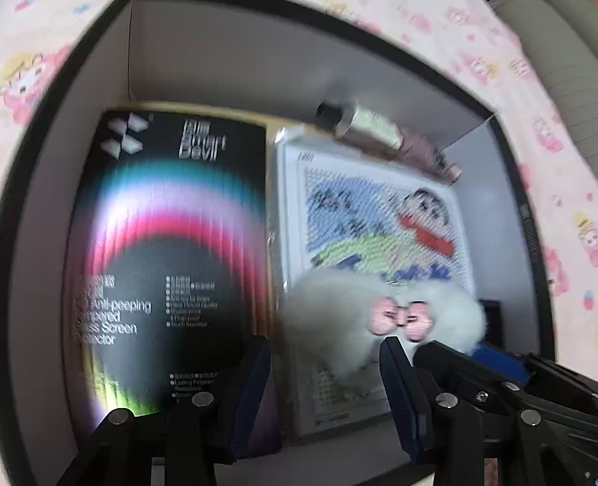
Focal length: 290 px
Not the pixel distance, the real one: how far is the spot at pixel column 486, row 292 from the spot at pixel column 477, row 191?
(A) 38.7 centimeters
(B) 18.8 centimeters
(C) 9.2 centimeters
(C) 9.2 centimeters
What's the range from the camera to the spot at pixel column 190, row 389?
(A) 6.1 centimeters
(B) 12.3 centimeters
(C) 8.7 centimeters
(B) 12.3 centimeters
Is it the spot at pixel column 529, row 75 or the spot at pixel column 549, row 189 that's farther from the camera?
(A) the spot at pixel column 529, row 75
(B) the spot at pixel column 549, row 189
(A) the spot at pixel column 529, row 75
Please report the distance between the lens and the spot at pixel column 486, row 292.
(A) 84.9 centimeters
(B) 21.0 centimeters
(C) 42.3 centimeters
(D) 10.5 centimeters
(B) 21.0 centimeters
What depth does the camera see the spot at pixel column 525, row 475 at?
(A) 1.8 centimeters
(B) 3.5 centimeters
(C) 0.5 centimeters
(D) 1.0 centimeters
(B) 3.5 centimeters
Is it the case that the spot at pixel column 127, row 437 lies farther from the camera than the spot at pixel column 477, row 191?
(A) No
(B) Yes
(A) No
